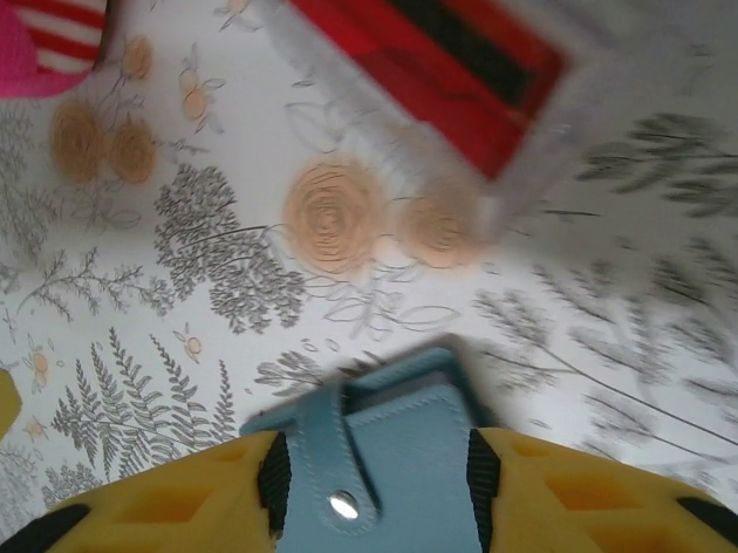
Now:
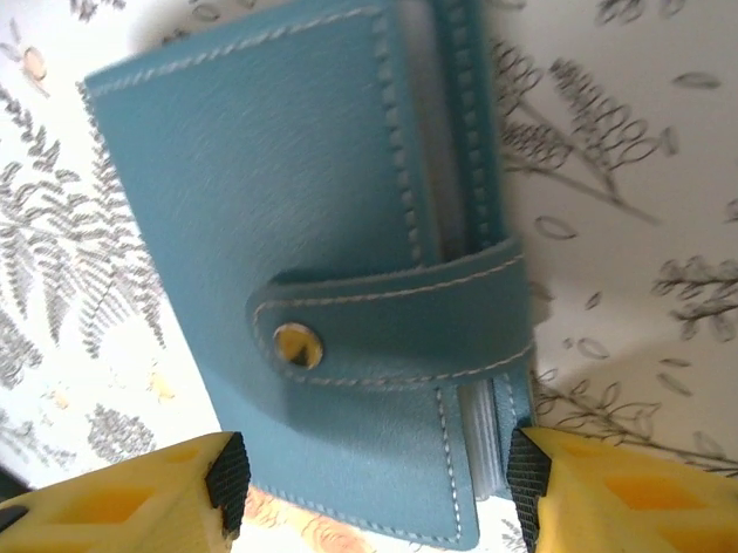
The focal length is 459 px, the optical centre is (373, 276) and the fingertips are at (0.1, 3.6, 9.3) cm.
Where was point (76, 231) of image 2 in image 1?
[192, 440]
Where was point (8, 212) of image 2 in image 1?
[139, 420]
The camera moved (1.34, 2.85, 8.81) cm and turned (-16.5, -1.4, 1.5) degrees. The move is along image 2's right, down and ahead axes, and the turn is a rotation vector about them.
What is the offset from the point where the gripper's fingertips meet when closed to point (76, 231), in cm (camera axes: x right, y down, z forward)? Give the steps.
Same point in image 1: (192, 440)
Lens distortion: small
Without the rotation = (192, 440) rotated by (16.5, 1.4, -1.5) degrees = (217, 305)
Disparity in x = 217 - 76 = 141 px
Pixels from centre = 217 - 373 = -156 px
Depth = (focal length · move right - pixels from centre · move ahead) / disparity = (459 · 1.34 - (-156) · 8.81) / 141 = (615.06 - (-1374.36)) / 141 = 1989.42 / 141 = 14.1 cm
Right of the camera = (x - centre x) · depth / focal length = (76 - 373) · 14.1 / 459 = -9.1 cm
Down from the camera = (y - centre y) · depth / focal length = (231 - 276) · 14.1 / 459 = -1.4 cm
From the fingertips = (right, down, depth) - fingertips = (-9.1, -1.4, 14.1) - (0.1, 3.6, 9.3) = (-9.2, -5.0, 4.8) cm
Would the fingertips close on that exact spot? no
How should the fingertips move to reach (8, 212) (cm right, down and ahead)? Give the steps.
Same point in image 1: (139, 420)
Lens distortion: small
Without the rotation = (139, 420) rotated by (16.5, 1.4, -1.5) degrees = (166, 288)
Disparity in x = 166 - 8 = 158 px
Pixels from centre = 166 - 373 = -207 px
Depth = (focal length · move right - pixels from centre · move ahead) / disparity = (459 · 1.34 - (-207) · 8.81) / 158 = (615.06 - (-1823.67)) / 158 = 2438.73 / 158 = 15.4 cm
Right of the camera ≈ -12.4 cm
Down from the camera ≈ -2.2 cm
From the fingertips = (right, down, depth) - fingertips = (-12.4, -2.2, 15.4) - (0.1, 3.6, 9.3) = (-12.5, -5.8, 6.1) cm
Would the fingertips close on that exact spot? no
